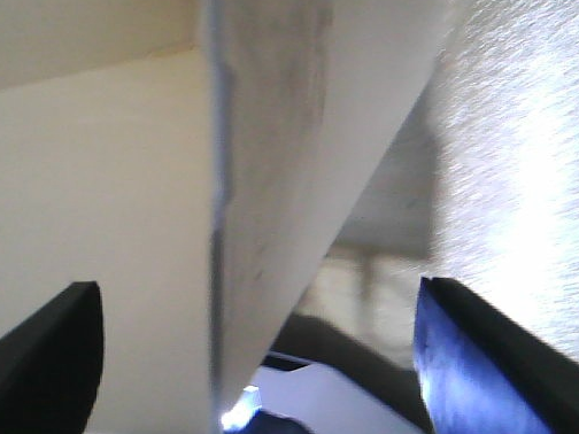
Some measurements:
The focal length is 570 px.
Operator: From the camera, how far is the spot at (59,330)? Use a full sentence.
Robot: In camera coordinates, the spot at (59,330) has a depth of 9.4 cm.
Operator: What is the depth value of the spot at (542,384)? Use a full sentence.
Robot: Along the camera's viewing axis, the spot at (542,384) is 8.2 cm out.
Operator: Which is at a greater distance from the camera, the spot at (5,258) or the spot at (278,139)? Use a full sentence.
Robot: Looking at the spot at (5,258) and the spot at (278,139), the one further back is the spot at (5,258).
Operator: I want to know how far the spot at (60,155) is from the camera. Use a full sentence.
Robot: The estimated depth of the spot at (60,155) from the camera is 35.9 cm.
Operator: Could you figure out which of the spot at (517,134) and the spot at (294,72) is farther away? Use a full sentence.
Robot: Of the spot at (517,134) and the spot at (294,72), the one with the larger depth is the spot at (517,134).
